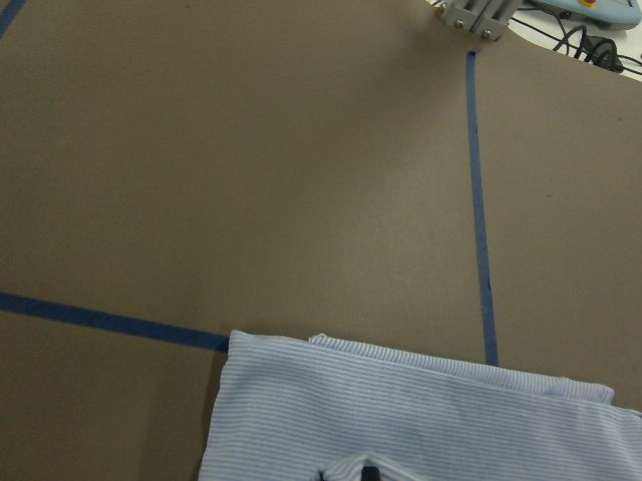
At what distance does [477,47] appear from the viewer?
0.49 m

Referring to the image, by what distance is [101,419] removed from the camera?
0.25 m

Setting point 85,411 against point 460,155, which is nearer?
point 85,411

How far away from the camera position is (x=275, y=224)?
0.33 metres

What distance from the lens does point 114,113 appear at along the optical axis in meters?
0.34

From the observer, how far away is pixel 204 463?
250 millimetres

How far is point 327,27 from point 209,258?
0.880 ft

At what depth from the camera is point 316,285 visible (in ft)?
1.05

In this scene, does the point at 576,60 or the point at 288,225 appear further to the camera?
the point at 576,60

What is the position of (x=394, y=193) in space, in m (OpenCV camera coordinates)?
(0.059, -0.040, 0.376)

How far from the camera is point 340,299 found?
1.052 ft

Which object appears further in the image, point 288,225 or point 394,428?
point 288,225

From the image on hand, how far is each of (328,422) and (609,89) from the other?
49.9 centimetres

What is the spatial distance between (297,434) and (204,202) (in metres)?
0.17

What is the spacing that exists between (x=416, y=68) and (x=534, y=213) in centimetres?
17.8

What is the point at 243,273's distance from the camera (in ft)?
1.02

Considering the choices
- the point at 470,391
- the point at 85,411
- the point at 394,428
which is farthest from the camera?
the point at 470,391

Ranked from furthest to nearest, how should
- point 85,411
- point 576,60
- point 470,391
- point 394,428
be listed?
point 576,60 > point 470,391 > point 394,428 > point 85,411

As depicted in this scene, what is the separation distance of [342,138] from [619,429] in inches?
11.69

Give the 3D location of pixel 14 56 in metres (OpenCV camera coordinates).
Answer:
(-0.224, -0.137, 0.339)

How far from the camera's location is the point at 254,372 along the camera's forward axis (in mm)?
277

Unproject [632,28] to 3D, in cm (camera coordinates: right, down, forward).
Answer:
(54.1, -37.4, 80.6)

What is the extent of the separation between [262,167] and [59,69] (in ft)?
0.54
